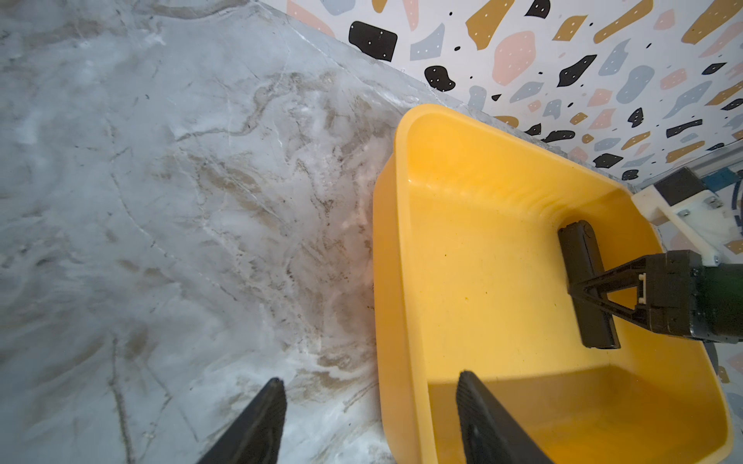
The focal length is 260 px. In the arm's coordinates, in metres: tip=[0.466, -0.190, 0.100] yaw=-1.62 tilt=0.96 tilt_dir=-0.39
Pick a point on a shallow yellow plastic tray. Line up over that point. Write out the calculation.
Shallow yellow plastic tray: at (476, 195)
Spot straight below the gripper: (309, 378)
Gap right in the image ≈ 0.146 m
Gap up in the image ≈ 0.150 m
Image right, in the arm's axes = (cos(yaw), sin(yaw)) = (cos(-1.62), sin(-1.62)) = (-0.049, -0.999)
Image up, in the arm's axes = (-sin(yaw), cos(yaw)) = (0.999, -0.049)
Move = gap right × image right + gap up × image up = 0.146 × (-0.049, -0.999) + 0.150 × (0.999, -0.049) = (0.143, -0.153) m
Goal = tip + move = (0.466, -0.190) + (0.143, -0.153) = (0.609, -0.343) m
Distance to move = √(0.143² + (-0.153)²) = 0.209 m
Already lined up (within 0.02 m)? 0.209 ≥ 0.02, so no
